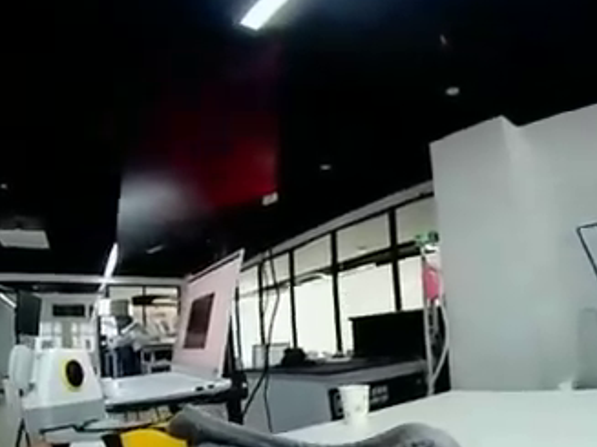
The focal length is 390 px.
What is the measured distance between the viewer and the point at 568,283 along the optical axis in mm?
2130

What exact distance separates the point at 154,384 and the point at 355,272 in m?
4.033

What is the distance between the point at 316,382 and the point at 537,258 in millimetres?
1682

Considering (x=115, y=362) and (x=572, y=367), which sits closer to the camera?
(x=572, y=367)

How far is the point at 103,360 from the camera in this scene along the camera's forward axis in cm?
528.9

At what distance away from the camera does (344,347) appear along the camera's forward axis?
4.527 m

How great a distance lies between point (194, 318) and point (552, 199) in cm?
255.9

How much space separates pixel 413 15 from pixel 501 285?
1.918 meters

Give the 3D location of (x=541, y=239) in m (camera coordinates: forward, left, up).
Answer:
(2.264, -1.639, -0.063)

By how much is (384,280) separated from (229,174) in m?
3.701

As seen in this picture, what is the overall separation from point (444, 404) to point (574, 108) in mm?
2616

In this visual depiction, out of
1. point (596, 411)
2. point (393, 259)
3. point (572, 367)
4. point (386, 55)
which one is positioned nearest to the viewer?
point (596, 411)

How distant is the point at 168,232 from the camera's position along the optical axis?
812mm

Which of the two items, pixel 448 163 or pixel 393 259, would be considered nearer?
pixel 448 163

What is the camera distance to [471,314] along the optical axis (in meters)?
2.473

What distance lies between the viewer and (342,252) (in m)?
4.895

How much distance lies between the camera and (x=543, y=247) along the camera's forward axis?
2.247m

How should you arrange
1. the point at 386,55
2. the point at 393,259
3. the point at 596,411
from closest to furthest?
the point at 596,411, the point at 386,55, the point at 393,259

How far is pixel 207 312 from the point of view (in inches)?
31.45

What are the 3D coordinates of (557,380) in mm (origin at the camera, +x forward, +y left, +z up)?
(1940, -1662, -1005)

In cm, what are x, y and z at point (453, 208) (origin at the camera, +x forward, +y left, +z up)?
(277.1, -116.5, 13.2)

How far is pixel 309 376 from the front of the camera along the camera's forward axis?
224.9cm

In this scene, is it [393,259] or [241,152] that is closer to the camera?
[241,152]
